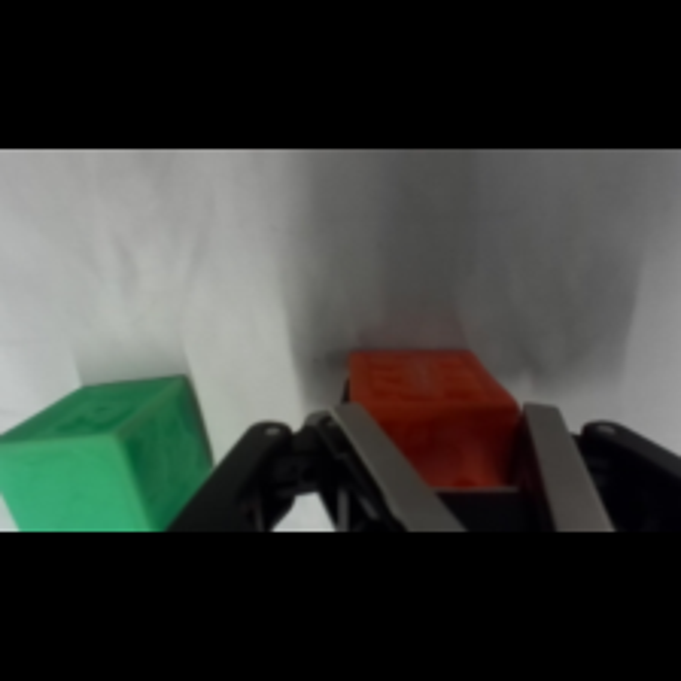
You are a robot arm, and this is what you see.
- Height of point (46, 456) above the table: 4.9 cm.
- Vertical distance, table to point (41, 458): 4.9 cm.
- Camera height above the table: 15.2 cm.
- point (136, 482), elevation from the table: 4.6 cm.
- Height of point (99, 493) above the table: 4.9 cm.
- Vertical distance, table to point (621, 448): 6.1 cm.
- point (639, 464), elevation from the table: 6.5 cm.
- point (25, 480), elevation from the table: 4.9 cm.
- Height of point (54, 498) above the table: 4.9 cm.
